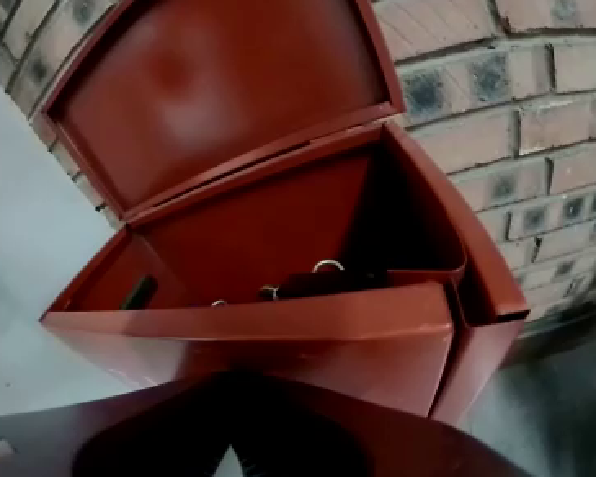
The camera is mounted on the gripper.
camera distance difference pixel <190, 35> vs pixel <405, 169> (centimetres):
2.8
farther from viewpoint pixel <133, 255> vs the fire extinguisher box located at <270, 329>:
pixel <133, 255>
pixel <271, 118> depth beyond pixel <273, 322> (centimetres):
13.2
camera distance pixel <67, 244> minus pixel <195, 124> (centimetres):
4.3
